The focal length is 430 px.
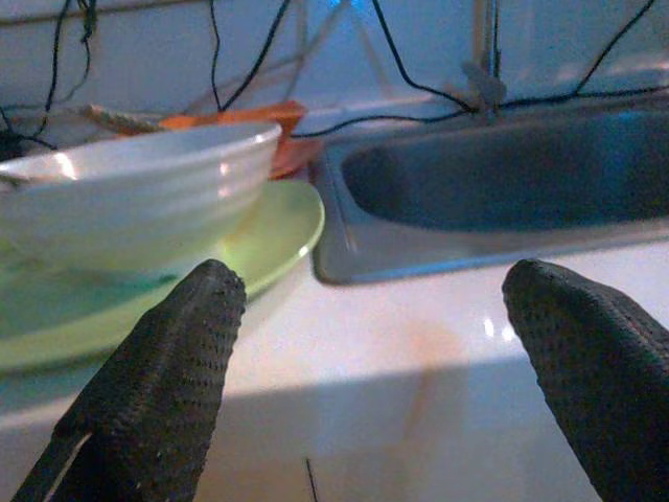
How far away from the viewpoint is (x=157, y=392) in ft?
0.20

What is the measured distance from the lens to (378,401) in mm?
164

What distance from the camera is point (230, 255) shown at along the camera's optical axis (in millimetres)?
229

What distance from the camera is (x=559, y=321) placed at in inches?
3.19

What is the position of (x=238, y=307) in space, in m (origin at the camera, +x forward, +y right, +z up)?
(0.099, -0.023, -0.014)

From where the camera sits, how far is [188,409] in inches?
2.74

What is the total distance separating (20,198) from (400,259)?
171 mm

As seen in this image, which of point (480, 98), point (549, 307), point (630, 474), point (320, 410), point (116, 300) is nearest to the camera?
point (630, 474)

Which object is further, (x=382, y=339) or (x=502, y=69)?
(x=502, y=69)

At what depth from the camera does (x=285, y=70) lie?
57.5 cm

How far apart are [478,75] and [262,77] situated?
0.964ft

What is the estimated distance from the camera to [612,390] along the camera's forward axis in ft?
0.22

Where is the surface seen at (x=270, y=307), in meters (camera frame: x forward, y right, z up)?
(0.196, -0.032, -0.027)

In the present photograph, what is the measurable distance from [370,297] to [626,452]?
13.7cm

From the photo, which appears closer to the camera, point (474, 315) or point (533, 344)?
point (533, 344)

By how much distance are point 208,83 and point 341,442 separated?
0.53 metres

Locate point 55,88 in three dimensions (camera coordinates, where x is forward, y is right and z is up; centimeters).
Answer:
(56.7, -38.2, 21.7)

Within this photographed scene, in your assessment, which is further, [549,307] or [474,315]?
[474,315]

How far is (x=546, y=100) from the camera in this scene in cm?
61.8

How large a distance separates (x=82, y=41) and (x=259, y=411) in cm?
58.7

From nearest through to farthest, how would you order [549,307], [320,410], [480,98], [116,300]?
[549,307] → [320,410] → [116,300] → [480,98]

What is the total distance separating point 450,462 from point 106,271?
0.18 meters

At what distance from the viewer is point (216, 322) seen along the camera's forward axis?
0.09 m
